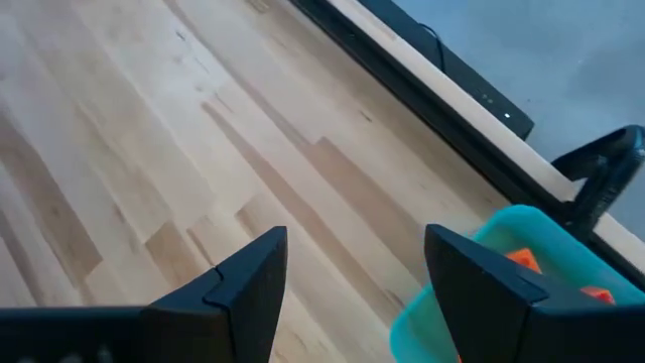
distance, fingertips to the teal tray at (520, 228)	19.0 centimeters
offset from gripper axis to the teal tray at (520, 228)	13.3 centimeters right / 6.3 centimeters down
